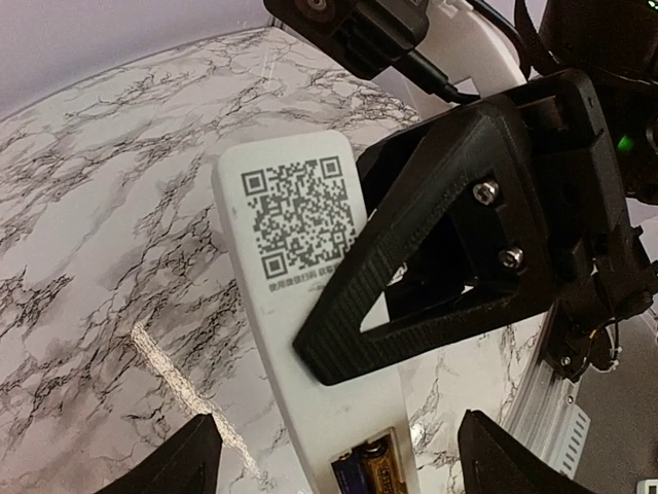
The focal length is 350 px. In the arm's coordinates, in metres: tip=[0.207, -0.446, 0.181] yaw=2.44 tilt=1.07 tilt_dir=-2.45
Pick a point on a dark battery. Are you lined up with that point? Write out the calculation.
Dark battery: pixel (348, 468)
Going straight down, the gripper lands at: (339, 434)
Offset right in the image ~ 0.005 m
Offset up in the image ~ -0.010 m
Image right, in the arm's axes = (cos(yaw), sin(yaw)) = (cos(2.44), sin(2.44)) = (-0.764, 0.645)
Image up, in the arm's axes = (-sin(yaw), cos(yaw)) = (-0.645, -0.764)
Move = offset right * image right + offset up * image up = 0.005 * (-0.764, 0.645) + (-0.010) * (-0.645, -0.764) = (0.003, 0.011) m
New position = tip + move = (0.207, -0.446) + (0.003, 0.011) = (0.210, -0.435) m
Length of the move = sqrt(0.003**2 + 0.011**2) = 0.011 m
Lined up (within 0.02 m)? 0.011 < 0.02, so yes
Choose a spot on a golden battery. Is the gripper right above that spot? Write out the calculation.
Golden battery: pixel (377, 457)
Going straight down, the gripper lands at: (339, 434)
Offset right in the image ~ 0.015 m
Offset up in the image ~ -0.007 m
Image right, in the arm's axes = (cos(yaw), sin(yaw)) = (cos(2.44), sin(2.44)) = (-0.764, 0.645)
Image up, in the arm's axes = (-sin(yaw), cos(yaw)) = (-0.645, -0.764)
Move = offset right * image right + offset up * image up = 0.015 * (-0.764, 0.645) + (-0.007) * (-0.645, -0.764) = (-0.007, 0.015) m
New position = tip + move = (0.207, -0.446) + (-0.007, 0.015) = (0.200, -0.431) m
Length of the move = sqrt((-0.007)**2 + 0.015**2) = 0.017 m
Lined up (within 0.02 m)? 0.017 < 0.02, so yes
